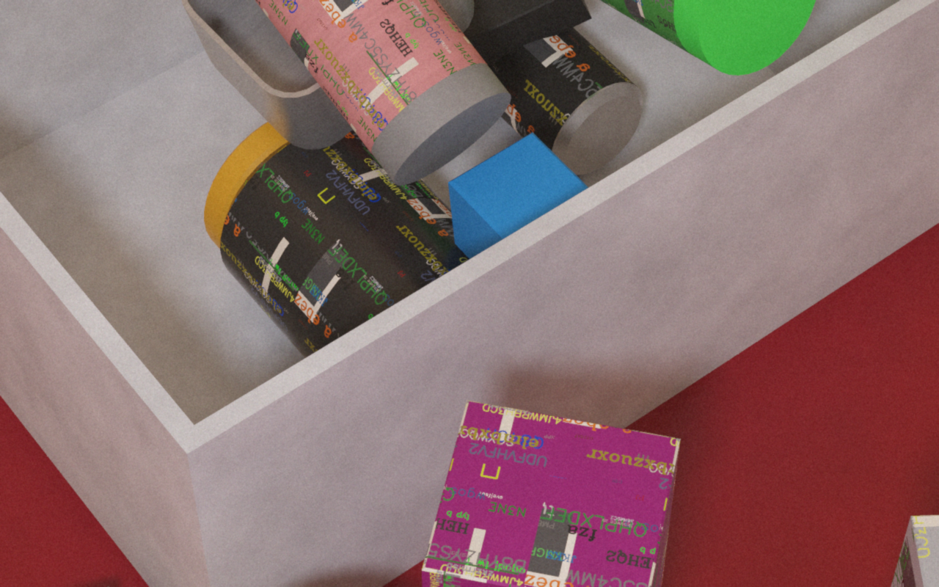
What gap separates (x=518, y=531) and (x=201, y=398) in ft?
1.012

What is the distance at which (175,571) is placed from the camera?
36.04 inches

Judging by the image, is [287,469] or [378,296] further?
[378,296]

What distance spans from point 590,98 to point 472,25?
0.062m

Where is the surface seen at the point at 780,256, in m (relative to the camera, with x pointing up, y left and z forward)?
(0.016, -0.132, 1.003)

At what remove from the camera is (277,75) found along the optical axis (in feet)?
3.290

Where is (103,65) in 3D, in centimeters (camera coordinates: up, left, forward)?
(10.7, 17.1, 110.8)

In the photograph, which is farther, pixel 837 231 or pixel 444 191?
pixel 444 191

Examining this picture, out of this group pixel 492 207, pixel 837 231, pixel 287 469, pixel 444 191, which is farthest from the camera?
pixel 444 191

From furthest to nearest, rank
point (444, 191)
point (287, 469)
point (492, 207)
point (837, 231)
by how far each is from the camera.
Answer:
point (444, 191) > point (837, 231) > point (492, 207) > point (287, 469)

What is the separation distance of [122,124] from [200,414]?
0.565 ft

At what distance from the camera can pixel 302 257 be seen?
38.35 inches

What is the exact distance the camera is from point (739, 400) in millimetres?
1027

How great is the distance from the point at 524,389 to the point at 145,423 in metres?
0.169

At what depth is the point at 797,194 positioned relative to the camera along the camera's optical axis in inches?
38.34

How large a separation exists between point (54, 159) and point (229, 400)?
163mm

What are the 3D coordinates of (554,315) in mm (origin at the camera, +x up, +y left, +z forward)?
(-9, -33, 910)

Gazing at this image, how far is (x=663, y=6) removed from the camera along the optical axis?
3.053ft

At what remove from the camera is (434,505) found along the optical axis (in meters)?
0.952

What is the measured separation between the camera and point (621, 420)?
101.2cm

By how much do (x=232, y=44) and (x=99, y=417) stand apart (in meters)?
0.198

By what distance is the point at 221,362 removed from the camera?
3.398ft

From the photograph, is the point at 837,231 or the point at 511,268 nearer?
the point at 511,268
